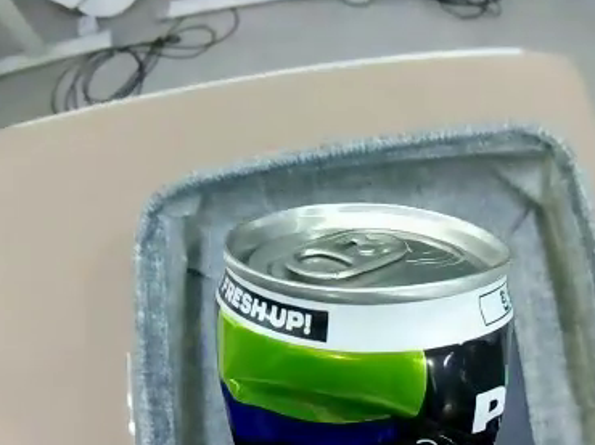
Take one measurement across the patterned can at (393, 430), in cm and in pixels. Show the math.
True span: about 4.9 cm
Opposite edges: (230, 430), (497, 430)
Span in pixels = 497 - 230 = 267 px
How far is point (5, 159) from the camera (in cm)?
40.5
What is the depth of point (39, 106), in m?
1.536
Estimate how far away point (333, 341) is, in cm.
9.3
